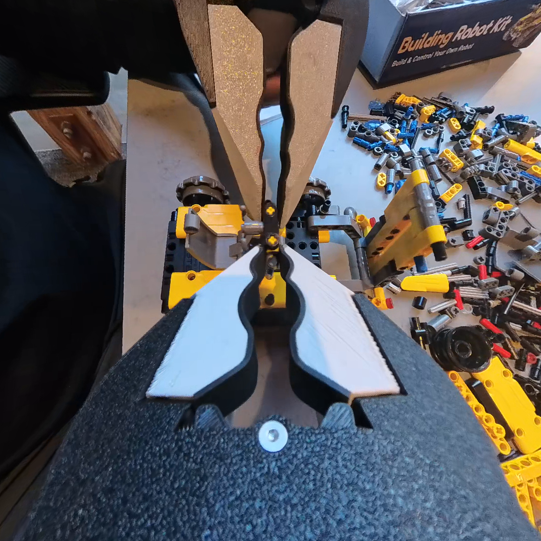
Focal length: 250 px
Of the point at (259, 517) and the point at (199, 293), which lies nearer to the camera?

the point at (259, 517)

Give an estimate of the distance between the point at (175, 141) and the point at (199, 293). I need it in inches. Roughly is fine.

8 inches

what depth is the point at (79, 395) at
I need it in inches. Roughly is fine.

9 inches

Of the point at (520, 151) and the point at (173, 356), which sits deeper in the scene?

the point at (520, 151)

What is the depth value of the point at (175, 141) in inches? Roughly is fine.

10 inches

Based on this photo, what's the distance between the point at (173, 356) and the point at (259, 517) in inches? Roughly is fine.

2 inches

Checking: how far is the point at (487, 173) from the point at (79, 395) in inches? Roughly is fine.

17 inches

